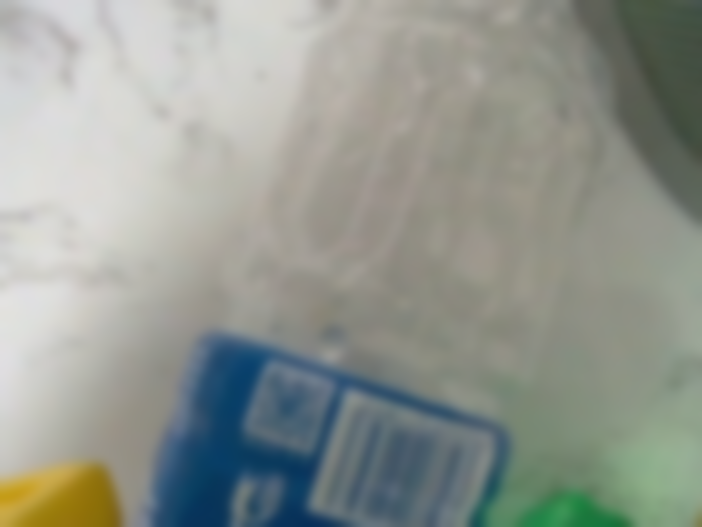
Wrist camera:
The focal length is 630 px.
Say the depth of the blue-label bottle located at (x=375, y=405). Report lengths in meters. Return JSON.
{"value_m": 0.09}

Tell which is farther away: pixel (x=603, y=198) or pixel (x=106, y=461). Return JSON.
{"value": "pixel (x=603, y=198)"}

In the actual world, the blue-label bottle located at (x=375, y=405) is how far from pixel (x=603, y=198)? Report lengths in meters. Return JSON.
{"value_m": 0.11}

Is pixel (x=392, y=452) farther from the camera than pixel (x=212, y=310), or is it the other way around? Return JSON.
{"value": "pixel (x=212, y=310)"}

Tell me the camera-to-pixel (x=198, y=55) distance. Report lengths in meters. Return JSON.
{"value_m": 0.16}

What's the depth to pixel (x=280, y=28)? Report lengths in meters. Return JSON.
{"value_m": 0.16}

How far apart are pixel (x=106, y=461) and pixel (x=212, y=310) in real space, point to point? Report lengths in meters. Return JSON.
{"value_m": 0.04}

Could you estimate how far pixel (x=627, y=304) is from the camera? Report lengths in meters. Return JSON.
{"value_m": 0.17}

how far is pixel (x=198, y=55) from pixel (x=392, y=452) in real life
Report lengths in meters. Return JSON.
{"value_m": 0.11}

